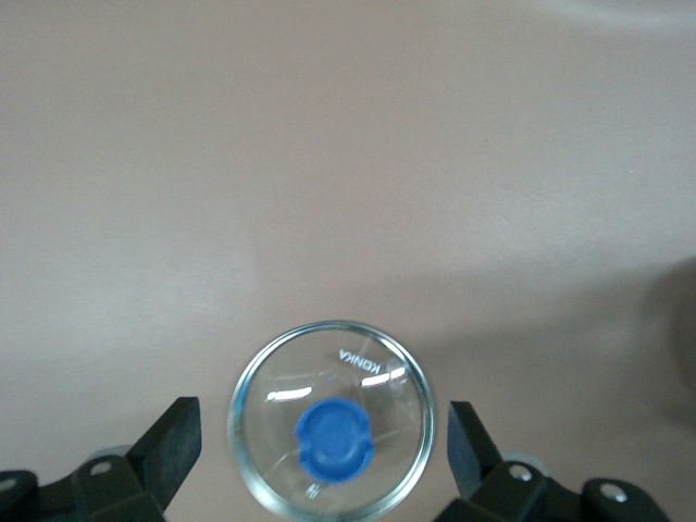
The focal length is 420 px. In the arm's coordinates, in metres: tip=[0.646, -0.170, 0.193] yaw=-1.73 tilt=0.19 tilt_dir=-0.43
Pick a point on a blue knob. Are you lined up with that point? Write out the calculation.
Blue knob: at (337, 446)
Spot straight below the gripper: (328, 360)
Gap right in the image ≈ 0.006 m
Gap up in the image ≈ -0.056 m
Image right, in the arm's axes = (cos(yaw), sin(yaw)) = (cos(-1.73), sin(-1.73)) = (-0.159, -0.987)
Image up, in the arm's axes = (-sin(yaw), cos(yaw)) = (0.987, -0.159)
Move = gap right × image right + gap up × image up = 0.006 × (-0.159, -0.987) + (-0.056) × (0.987, -0.159) = (-0.056, 0.003) m
Goal = tip + move = (0.646, -0.170) + (-0.056, 0.003) = (0.590, -0.167) m
Length of the move = √((-0.056)² + 0.003²) = 0.056 m
Lined up (within 0.02 m)? 0.056 ≥ 0.02, so no
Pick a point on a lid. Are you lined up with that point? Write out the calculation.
Lid: at (332, 423)
Spot straight below the gripper: (328, 360)
Gap right in the image ≈ 0.002 m
Gap up in the image ≈ -0.040 m
Image right, in the arm's axes = (cos(yaw), sin(yaw)) = (cos(-1.73), sin(-1.73)) = (-0.159, -0.987)
Image up, in the arm's axes = (-sin(yaw), cos(yaw)) = (0.987, -0.159)
Move = gap right × image right + gap up × image up = 0.002 × (-0.159, -0.987) + (-0.040) × (0.987, -0.159) = (-0.040, 0.004) m
Goal = tip + move = (0.646, -0.170) + (-0.040, 0.004) = (0.606, -0.166) m
Length of the move = √((-0.040)² + 0.004²) = 0.040 m
Lined up (within 0.02 m)? 0.040 ≥ 0.02, so no
